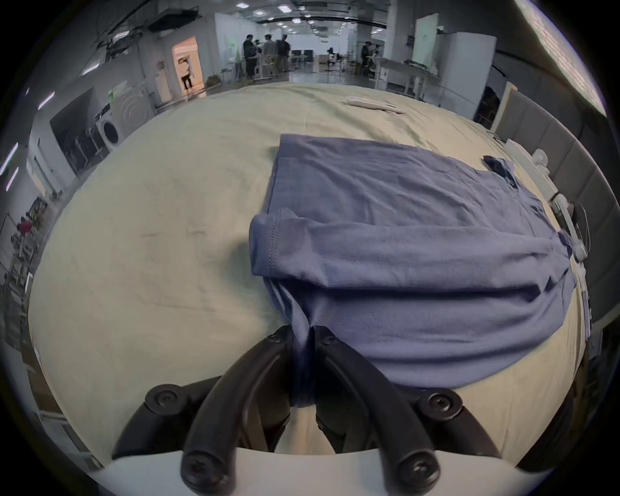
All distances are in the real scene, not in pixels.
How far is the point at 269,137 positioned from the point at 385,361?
280 millimetres

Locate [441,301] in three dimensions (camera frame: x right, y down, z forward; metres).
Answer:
(0.099, 0.040, 0.112)

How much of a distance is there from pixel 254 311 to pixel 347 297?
0.195 feet

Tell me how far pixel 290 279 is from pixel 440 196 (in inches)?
6.72

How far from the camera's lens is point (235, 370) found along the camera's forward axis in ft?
0.199

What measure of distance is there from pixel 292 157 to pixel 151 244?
6.43 inches

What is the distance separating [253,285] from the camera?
0.111 metres

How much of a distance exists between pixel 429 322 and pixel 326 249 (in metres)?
0.092

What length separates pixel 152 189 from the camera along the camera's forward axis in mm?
171

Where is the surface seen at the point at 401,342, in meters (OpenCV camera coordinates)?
(0.061, 0.063, 0.103)

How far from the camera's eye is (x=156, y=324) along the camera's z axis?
9.2 cm

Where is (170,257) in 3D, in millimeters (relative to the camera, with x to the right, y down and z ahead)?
(-113, 7, 120)

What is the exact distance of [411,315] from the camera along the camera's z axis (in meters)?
0.109

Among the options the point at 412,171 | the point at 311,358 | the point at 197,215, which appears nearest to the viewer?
the point at 311,358

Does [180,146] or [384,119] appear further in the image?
[384,119]

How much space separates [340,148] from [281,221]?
12.6 cm

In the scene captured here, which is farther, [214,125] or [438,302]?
[214,125]

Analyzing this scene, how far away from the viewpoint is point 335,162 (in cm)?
17.2

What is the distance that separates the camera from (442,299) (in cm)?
11.3

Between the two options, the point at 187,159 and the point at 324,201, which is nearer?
the point at 324,201

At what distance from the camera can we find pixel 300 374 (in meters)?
0.084

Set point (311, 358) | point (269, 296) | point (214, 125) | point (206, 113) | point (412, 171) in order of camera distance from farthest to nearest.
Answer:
point (206, 113) > point (214, 125) > point (412, 171) > point (269, 296) > point (311, 358)

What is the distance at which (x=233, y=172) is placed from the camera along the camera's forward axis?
0.577 ft
